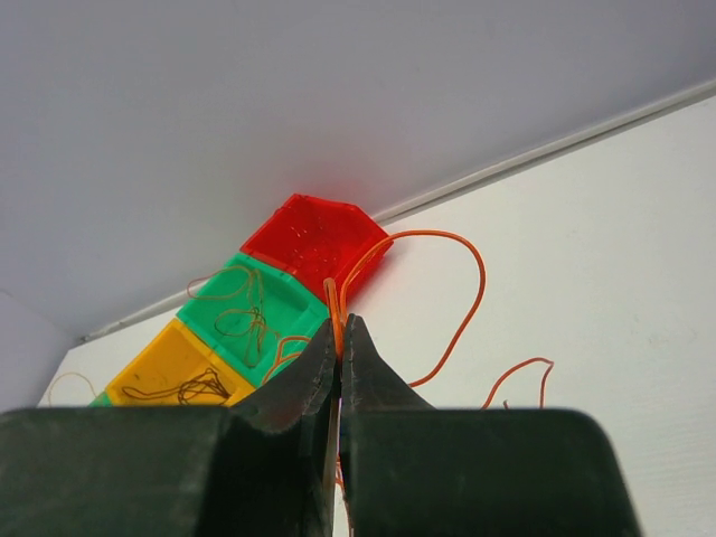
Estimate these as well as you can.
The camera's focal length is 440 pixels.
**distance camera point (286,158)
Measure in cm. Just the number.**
60.8

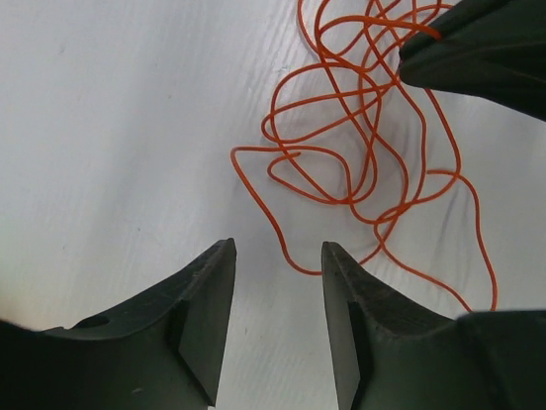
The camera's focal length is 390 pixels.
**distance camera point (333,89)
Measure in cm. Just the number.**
19.0

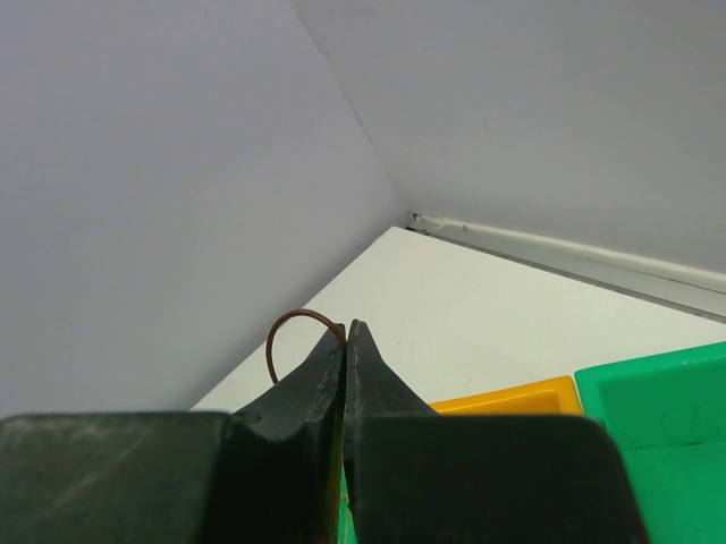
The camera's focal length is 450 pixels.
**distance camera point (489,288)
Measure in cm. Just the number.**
44.1

